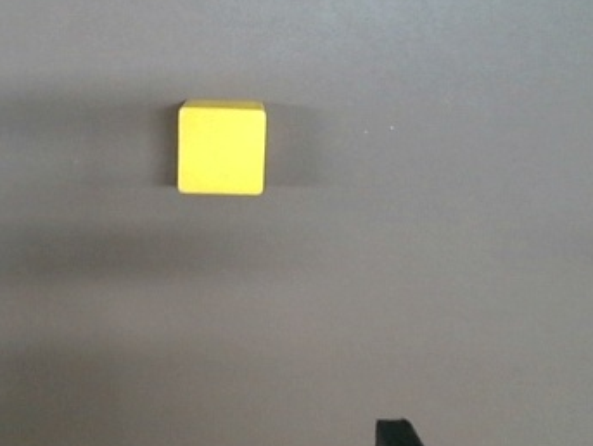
In the actual world, the spot at (94, 334) is how far from the spot at (213, 303)?
Options: 4 centimeters | 9 centimeters | 1 centimeter | 2 centimeters
Answer:
9 centimeters
is the spot at (401, 123) closer than 30 centimeters to the camera
Options: No | Yes
Answer:
No
How far off is the spot at (45, 251) from the spot at (279, 436)?
Options: 45 centimeters | 15 centimeters | 31 centimeters | 21 centimeters
Answer:
21 centimeters
Tell me how far into the scene the spot at (452, 405) sits, measured from the camera.
Options: 49 centimeters | 25 centimeters
Answer:
49 centimeters
Give me the depth of the spot at (213, 303).
Options: 29 centimeters | 46 centimeters
Answer:
46 centimeters
Along the viewing direction, how far away is the spot at (185, 405)?
Options: 77 centimeters | 48 centimeters | 125 centimeters
Answer:
48 centimeters
